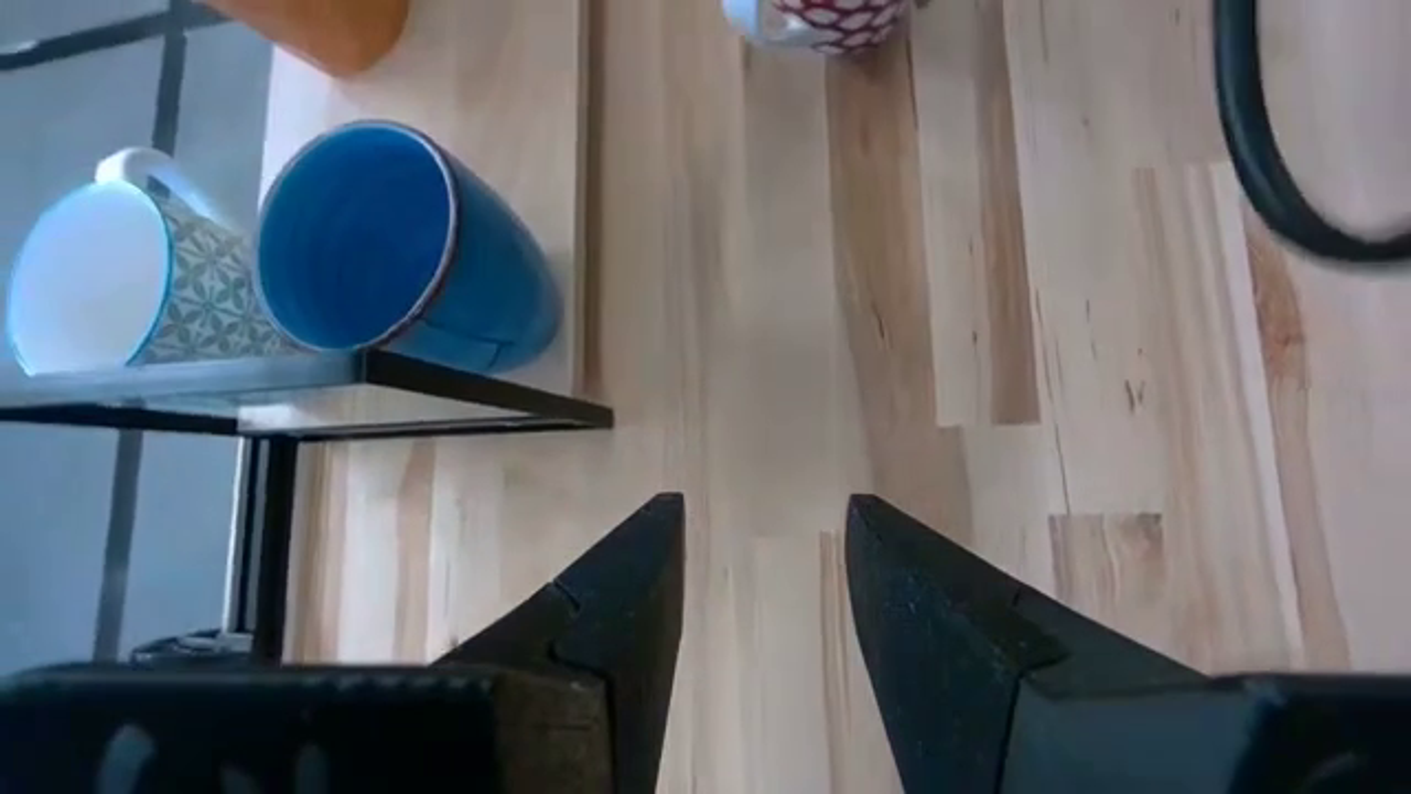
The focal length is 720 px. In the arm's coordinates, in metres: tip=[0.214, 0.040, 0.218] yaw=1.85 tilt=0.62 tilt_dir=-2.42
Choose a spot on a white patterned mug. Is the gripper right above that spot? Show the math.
White patterned mug: at (117, 263)
Where the gripper would land: (883, 542)
Gap right in the image ~ -0.273 m
Gap up in the image ~ 0.105 m
Image right, in the arm's axes = (cos(yaw), sin(yaw)) = (cos(1.85), sin(1.85)) = (-0.276, 0.961)
Image up, in the arm's axes = (-sin(yaw), cos(yaw)) = (-0.961, -0.276)
Move = gap right * image right + gap up * image up = -0.273 * (-0.276, 0.961) + 0.105 * (-0.961, -0.276) = (-0.026, -0.291) m
Target = tip + move = (0.214, 0.040) + (-0.026, -0.291) = (0.188, -0.251) m
Distance to move = sqrt((-0.026)**2 + (-0.291)**2) = 0.292 m
Lined up (within 0.02 m)? 0.292 >= 0.02, so no
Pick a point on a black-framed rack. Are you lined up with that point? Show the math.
Black-framed rack: at (378, 384)
Where the gripper would land: (883, 542)
Gap right in the image ~ -0.124 m
Gap up in the image ~ 0.042 m
Image right, in the arm's axes = (cos(yaw), sin(yaw)) = (cos(1.85), sin(1.85)) = (-0.276, 0.961)
Image up, in the arm's axes = (-sin(yaw), cos(yaw)) = (-0.961, -0.276)
Move = gap right * image right + gap up * image up = -0.124 * (-0.276, 0.961) + 0.042 * (-0.961, -0.276) = (-0.006, -0.131) m
Target = tip + move = (0.214, 0.040) + (-0.006, -0.131) = (0.208, -0.091) m
Distance to move = sqrt((-0.006)**2 + (-0.131)**2) = 0.131 m
Lined up (within 0.02 m)? 0.131 >= 0.02, so no
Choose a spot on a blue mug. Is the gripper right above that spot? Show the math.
Blue mug: at (386, 248)
Where the gripper would land: (883, 542)
Gap right in the image ~ -0.190 m
Gap up in the image ~ 0.121 m
Image right, in the arm's axes = (cos(yaw), sin(yaw)) = (cos(1.85), sin(1.85)) = (-0.276, 0.961)
Image up, in the arm's axes = (-sin(yaw), cos(yaw)) = (-0.961, -0.276)
Move = gap right * image right + gap up * image up = -0.190 * (-0.276, 0.961) + 0.121 * (-0.961, -0.276) = (-0.064, -0.216) m
Target = tip + move = (0.214, 0.040) + (-0.064, -0.216) = (0.150, -0.176) m
Distance to move = sqrt((-0.064)**2 + (-0.216)**2) = 0.225 m
Lined up (within 0.02 m)? 0.225 >= 0.02, so no
